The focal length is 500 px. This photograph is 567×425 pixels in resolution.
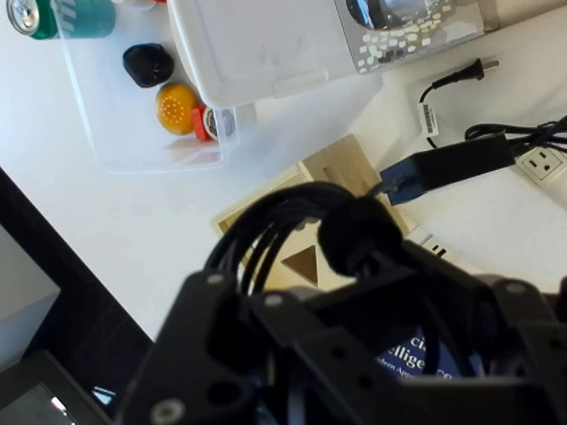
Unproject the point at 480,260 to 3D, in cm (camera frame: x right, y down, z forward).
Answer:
(22.7, 5.5, 56.8)

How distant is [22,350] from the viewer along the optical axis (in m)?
2.241

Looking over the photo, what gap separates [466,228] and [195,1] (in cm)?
37.4

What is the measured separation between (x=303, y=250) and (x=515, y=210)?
233mm

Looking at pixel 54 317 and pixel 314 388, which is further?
pixel 54 317

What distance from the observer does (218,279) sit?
0.428 feet

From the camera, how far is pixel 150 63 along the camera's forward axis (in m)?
0.634

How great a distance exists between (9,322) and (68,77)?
1.420 m

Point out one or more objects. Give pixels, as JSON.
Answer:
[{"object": "brick", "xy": [452, 165]}]

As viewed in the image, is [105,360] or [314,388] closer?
[314,388]

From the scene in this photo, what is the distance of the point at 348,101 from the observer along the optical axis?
1.893ft

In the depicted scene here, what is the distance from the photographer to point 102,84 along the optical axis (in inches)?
26.22

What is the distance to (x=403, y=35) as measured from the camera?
40.4 centimetres

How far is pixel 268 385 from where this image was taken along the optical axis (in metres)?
0.102

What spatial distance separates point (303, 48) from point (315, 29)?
0.077 feet

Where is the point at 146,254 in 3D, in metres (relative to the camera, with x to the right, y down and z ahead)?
(-0.216, 0.066, 0.805)

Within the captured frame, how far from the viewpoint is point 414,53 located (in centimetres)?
41.1
